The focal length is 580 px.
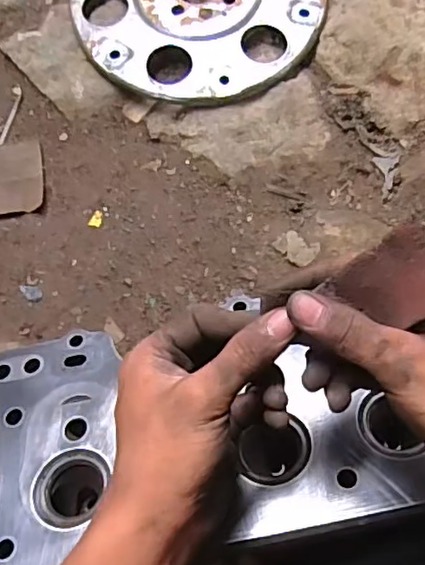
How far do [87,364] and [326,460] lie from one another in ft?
0.60

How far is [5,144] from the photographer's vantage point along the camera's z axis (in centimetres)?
60.7

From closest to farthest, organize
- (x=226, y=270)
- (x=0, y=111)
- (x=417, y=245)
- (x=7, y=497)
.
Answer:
(x=417, y=245) < (x=7, y=497) < (x=226, y=270) < (x=0, y=111)

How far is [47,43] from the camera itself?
2.035 feet

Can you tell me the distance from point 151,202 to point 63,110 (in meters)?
0.13

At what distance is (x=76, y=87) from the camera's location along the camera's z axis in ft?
2.00

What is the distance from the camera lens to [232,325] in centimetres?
29.9

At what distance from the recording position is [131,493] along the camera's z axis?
0.27m

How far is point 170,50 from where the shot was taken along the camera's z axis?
60.3 cm

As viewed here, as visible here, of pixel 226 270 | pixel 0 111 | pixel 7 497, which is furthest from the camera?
pixel 0 111

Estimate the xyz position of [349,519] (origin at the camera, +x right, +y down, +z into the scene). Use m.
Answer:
(0.079, 0.137, 0.322)

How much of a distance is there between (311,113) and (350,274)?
35.0 cm

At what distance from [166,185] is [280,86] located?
0.15 meters

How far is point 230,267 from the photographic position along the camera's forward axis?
0.55 metres

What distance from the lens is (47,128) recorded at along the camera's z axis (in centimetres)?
60.8

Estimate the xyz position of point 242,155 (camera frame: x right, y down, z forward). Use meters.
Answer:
(0.030, -0.124, 0.575)

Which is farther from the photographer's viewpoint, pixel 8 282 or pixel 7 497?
pixel 8 282

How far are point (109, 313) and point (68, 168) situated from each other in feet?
0.52

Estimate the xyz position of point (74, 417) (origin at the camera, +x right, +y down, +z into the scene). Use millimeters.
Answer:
(-94, 93, 396)

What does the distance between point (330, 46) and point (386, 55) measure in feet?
0.19

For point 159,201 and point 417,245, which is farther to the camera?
point 159,201

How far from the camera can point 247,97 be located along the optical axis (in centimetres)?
59.6

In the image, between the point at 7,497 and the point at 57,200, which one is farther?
the point at 57,200
